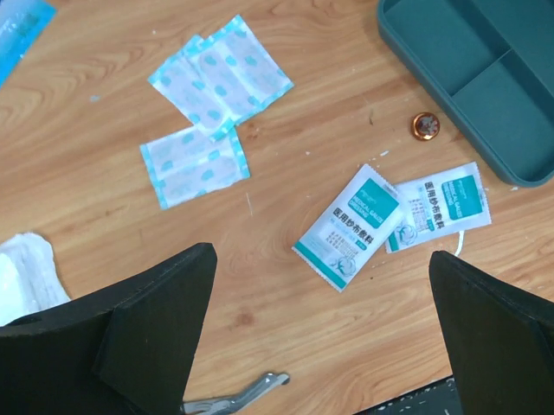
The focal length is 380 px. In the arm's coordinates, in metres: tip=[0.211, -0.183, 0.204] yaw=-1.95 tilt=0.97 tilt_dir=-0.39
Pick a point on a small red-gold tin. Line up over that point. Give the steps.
Small red-gold tin: at (427, 124)
Spot straight below the gripper: (319, 252)
Offset right in the image: about 0.096 m
Offset up in the image: about 0.117 m
Image right, in the arm's axes = (cos(yaw), sin(yaw)) = (cos(-1.95), sin(-1.95)) = (-0.370, -0.929)
Image up, in the arm's axes = (-sin(yaw), cos(yaw)) = (0.929, -0.370)
Move = offset right * image right + offset up * image up = 0.096 * (-0.370, -0.929) + 0.117 * (0.929, -0.370) = (0.073, -0.132) m
Goal = tip + move = (0.211, -0.183) + (0.073, -0.132) = (0.284, -0.315) m
Length of the move = sqrt(0.073^2 + (-0.132)^2) = 0.151 m
Already lined up (within 0.02 m)? 0.151 >= 0.02, so no
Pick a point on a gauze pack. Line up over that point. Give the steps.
Gauze pack: at (447, 209)
Spot straight below the gripper: (319, 252)
Offset right in the image: about 0.115 m
Offset up in the image: about 0.041 m
Image right, in the arm's axes = (cos(yaw), sin(yaw)) = (cos(-1.95), sin(-1.95)) = (-0.370, -0.929)
Image up, in the arm's axes = (-sin(yaw), cos(yaw)) = (0.929, -0.370)
Move = offset right * image right + offset up * image up = 0.115 * (-0.370, -0.929) + 0.041 * (0.929, -0.370) = (-0.004, -0.122) m
Goal = tip + move = (0.211, -0.183) + (-0.004, -0.122) = (0.207, -0.305) m
Length of the move = sqrt((-0.004)^2 + (-0.122)^2) = 0.122 m
Already lined up (within 0.02 m)? 0.122 >= 0.02, so no
